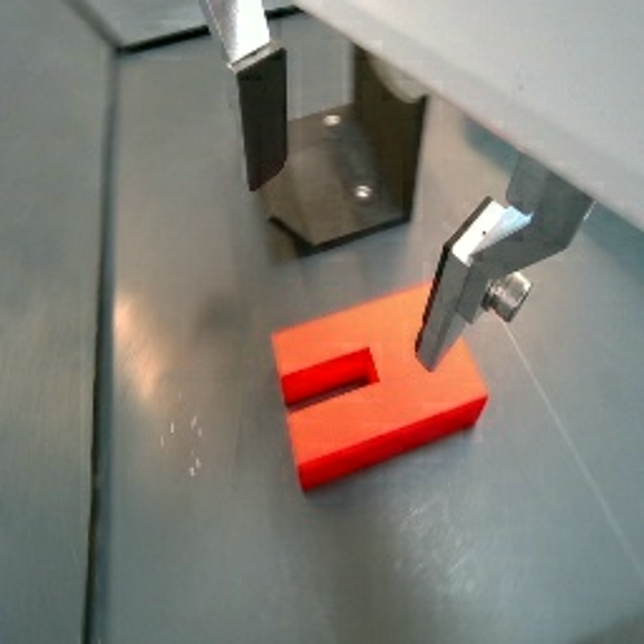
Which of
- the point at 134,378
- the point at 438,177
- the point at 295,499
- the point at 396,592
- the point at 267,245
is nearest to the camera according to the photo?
the point at 396,592

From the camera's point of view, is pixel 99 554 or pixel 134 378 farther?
pixel 134 378

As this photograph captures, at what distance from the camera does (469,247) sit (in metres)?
0.106

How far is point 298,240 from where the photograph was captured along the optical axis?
11.40 inches

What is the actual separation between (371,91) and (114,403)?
0.246 metres

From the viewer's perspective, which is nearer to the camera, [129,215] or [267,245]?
[267,245]

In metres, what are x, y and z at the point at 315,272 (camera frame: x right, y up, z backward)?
(0.001, 0.027, -0.274)

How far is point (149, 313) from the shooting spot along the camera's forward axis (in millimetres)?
267

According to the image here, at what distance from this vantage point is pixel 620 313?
24.5 centimetres

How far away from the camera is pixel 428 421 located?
0.649 feet

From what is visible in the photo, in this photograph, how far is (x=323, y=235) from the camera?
0.280m

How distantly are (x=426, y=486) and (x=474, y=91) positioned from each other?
0.168 meters

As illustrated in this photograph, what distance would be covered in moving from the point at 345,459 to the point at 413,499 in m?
0.039

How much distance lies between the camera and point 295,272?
0.275 meters

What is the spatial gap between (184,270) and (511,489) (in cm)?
23.0

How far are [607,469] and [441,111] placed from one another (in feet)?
0.833

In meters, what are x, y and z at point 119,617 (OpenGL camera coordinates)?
(-0.092, -0.104, -0.184)

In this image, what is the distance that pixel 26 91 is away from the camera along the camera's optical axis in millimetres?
311

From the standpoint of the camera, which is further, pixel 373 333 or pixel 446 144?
pixel 446 144

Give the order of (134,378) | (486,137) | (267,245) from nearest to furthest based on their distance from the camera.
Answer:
(134,378) < (267,245) < (486,137)

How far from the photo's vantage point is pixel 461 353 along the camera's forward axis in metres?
0.210

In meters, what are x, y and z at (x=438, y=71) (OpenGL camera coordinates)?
(0.022, 0.034, -0.071)

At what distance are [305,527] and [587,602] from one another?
0.428 feet
